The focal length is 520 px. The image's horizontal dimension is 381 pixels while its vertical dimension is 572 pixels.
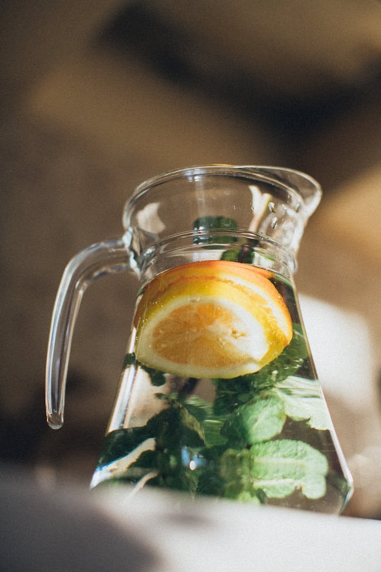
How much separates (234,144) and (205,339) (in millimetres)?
555

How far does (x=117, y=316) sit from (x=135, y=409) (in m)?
0.32

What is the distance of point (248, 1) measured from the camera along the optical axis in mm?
598

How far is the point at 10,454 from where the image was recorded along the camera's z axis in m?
0.48

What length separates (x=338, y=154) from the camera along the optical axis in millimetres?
842

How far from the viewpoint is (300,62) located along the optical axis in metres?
0.69

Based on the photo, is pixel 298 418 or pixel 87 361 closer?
pixel 298 418

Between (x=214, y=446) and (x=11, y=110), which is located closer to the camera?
(x=214, y=446)

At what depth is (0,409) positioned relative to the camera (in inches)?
18.9

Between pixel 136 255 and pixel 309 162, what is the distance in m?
0.58

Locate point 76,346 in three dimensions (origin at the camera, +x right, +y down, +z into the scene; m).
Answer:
(-0.12, 0.06, 0.55)

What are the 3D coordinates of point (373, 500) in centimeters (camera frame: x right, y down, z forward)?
(24, 28, 69)

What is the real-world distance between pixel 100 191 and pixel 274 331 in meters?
0.40

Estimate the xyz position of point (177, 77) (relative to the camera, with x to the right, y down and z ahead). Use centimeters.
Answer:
(-2, -27, 67)

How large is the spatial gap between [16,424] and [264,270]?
31cm

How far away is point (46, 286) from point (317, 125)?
0.51m

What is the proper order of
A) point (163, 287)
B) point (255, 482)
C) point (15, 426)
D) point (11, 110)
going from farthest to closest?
point (11, 110) > point (15, 426) > point (163, 287) > point (255, 482)

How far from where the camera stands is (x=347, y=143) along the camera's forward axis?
2.74 ft

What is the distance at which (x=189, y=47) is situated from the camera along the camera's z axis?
2.10ft

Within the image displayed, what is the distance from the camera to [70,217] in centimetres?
58

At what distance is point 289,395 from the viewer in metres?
0.27

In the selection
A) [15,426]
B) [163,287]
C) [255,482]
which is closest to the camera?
[255,482]

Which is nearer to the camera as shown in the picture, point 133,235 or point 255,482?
point 255,482
